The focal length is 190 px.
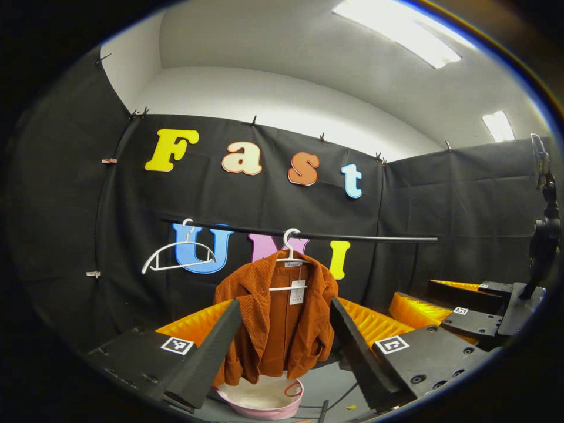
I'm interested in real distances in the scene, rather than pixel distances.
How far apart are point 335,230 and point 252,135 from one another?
0.87m

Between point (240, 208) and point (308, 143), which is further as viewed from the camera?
point (308, 143)

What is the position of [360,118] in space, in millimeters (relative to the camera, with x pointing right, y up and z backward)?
(927, 1266, -1845)

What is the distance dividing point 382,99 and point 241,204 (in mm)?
2332

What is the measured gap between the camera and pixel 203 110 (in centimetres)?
144.2

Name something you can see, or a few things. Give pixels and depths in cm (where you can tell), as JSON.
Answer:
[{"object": "pink hamper", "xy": [264, 399]}, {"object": "orange jacket", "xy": [276, 320], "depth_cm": 48.9}, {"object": "tag", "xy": [297, 292], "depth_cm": 51.9}]

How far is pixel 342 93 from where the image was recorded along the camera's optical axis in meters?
1.89

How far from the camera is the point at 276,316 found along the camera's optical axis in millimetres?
490

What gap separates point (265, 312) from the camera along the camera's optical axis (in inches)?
16.31

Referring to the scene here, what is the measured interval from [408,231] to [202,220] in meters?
1.17

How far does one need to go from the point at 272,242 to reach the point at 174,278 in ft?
1.96

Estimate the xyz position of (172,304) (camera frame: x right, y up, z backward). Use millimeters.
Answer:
(-621, -591, -803)

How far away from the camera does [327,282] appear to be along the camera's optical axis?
1.770ft

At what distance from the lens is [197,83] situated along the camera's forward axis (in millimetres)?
1457

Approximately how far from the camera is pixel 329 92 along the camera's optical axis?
1852 mm

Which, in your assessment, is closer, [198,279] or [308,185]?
[198,279]

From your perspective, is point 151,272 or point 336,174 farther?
point 336,174

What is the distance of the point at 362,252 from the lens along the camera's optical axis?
3.898ft
